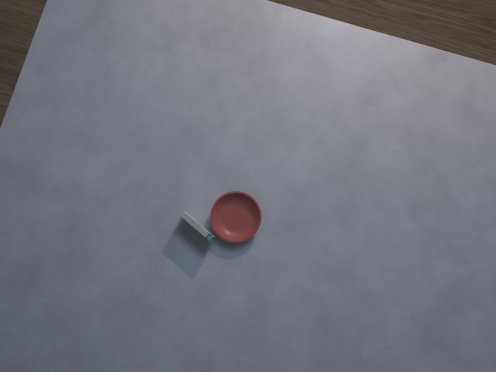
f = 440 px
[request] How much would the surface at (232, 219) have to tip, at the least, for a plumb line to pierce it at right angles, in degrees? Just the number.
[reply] 0
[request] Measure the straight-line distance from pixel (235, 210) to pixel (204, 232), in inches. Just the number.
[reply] 3
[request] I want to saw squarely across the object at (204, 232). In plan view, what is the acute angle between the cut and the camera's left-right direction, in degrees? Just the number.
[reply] 50
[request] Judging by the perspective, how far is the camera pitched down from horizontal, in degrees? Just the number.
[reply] 84
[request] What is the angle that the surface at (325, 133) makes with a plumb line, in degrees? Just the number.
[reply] 90
